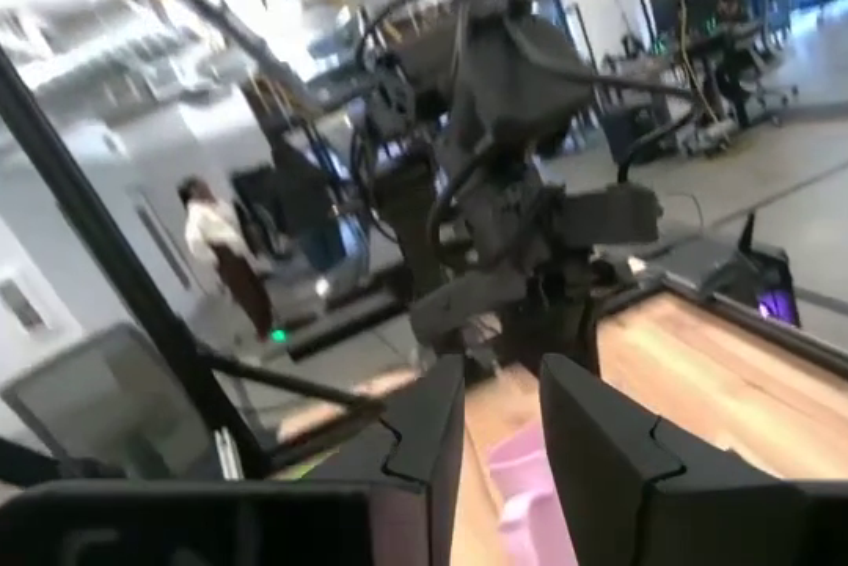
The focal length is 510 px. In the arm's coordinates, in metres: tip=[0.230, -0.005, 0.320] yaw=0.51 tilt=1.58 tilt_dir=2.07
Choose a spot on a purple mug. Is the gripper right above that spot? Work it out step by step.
Purple mug: pixel (523, 474)
Going straight down, the gripper lands: below the picture
Offset right in the picture ≈ -0.023 m
Offset up in the picture ≈ 0.101 m
Picture right, in the arm's axes = (cos(yaw), sin(yaw)) = (cos(0.51), sin(0.51)) = (0.873, 0.488)
Picture up, in the arm's axes = (-sin(yaw), cos(yaw)) = (-0.488, 0.873)
Move = offset right × picture right + offset up × picture up = -0.023 × (0.873, 0.488) + 0.101 × (-0.488, 0.873) = (-0.069, 0.077) m
New position = tip + move = (0.230, -0.005) + (-0.069, 0.077) = (0.161, 0.072) m
Length of the move = √((-0.069)² + 0.077²) = 0.103 m
Lined up (within 0.02 m)? 0.103 ≥ 0.02, so no
